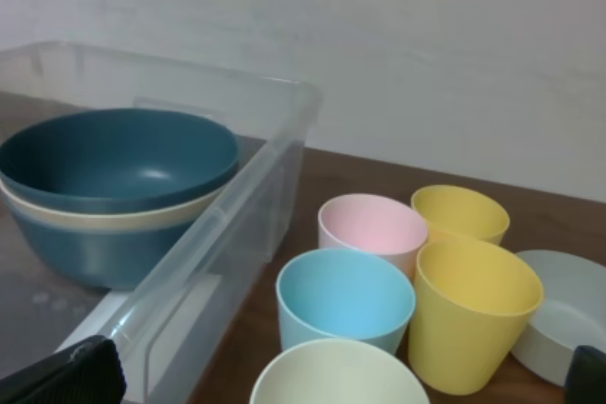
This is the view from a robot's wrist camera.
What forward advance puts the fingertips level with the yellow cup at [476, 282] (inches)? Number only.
7.9

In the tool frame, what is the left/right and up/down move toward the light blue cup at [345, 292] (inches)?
0.2 right and 3.9 down

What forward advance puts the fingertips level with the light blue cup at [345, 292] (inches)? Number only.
6.9

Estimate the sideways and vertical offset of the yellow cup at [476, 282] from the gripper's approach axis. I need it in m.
0.095 right and 0.109 down

